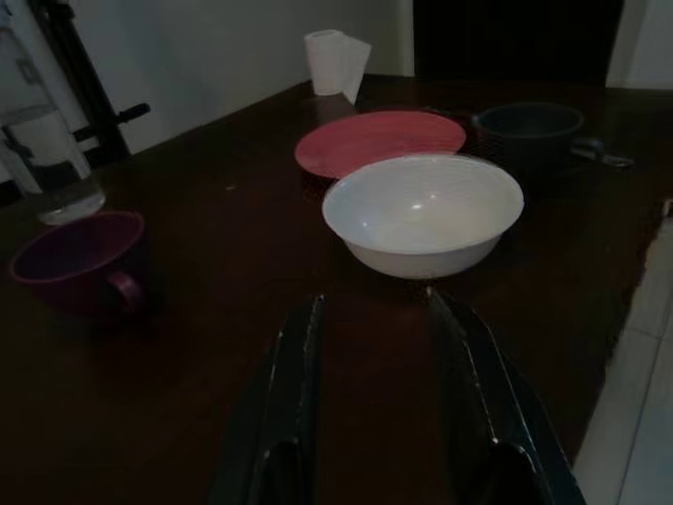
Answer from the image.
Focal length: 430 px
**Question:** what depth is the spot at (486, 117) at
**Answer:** 46.4 cm

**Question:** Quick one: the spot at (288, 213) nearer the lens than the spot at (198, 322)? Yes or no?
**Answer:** no

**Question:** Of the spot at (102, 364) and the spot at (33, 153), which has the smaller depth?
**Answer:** the spot at (102, 364)

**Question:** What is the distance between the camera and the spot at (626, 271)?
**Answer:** 33.6 cm

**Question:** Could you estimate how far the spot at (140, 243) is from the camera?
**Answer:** 34.6 cm

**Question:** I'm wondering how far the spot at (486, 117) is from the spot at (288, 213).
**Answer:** 24.0 cm

